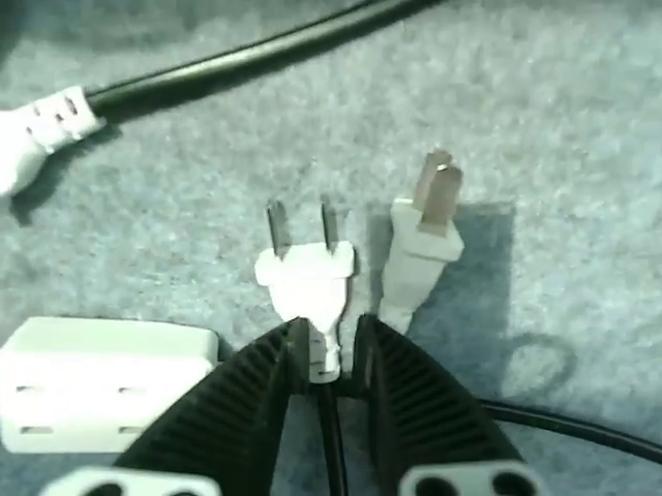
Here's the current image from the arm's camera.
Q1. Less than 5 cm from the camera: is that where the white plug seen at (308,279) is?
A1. No

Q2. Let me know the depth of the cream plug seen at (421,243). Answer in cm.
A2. 11.4 cm

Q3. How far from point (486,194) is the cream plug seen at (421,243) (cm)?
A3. 2.3 cm

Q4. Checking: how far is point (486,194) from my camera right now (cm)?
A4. 12.2 cm

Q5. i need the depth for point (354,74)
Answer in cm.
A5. 11.1 cm

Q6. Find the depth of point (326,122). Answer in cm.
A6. 11.4 cm

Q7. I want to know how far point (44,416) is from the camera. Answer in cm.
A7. 11.4 cm

